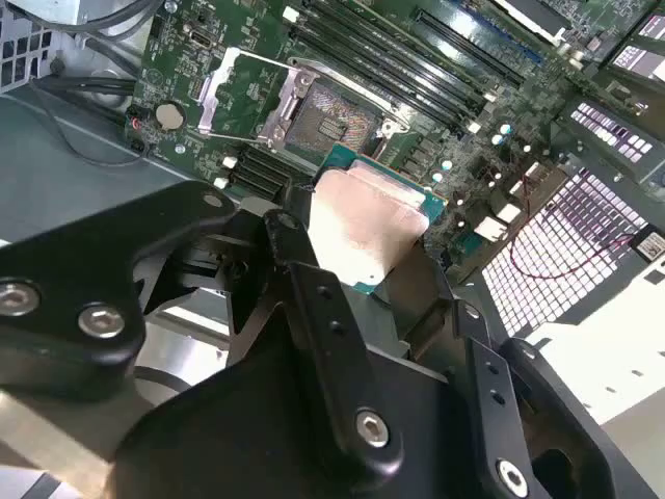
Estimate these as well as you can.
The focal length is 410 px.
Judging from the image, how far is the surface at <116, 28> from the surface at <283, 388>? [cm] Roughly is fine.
32 cm.
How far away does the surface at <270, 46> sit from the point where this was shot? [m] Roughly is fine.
0.29 m.
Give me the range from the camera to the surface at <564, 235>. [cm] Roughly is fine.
28 cm.
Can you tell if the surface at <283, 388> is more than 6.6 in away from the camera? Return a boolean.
False
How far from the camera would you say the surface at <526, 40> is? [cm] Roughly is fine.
24 cm.
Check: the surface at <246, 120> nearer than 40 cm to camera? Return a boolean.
True
